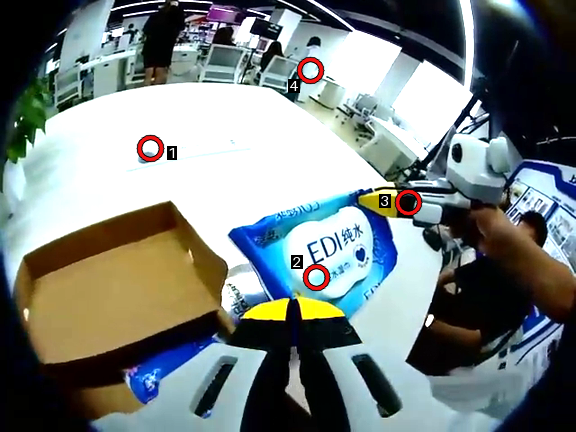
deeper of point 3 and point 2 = Point 3
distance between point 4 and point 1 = 353.3 cm
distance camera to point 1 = 30.8 cm
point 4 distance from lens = 274.5 cm
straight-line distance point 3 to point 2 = 12.3 cm
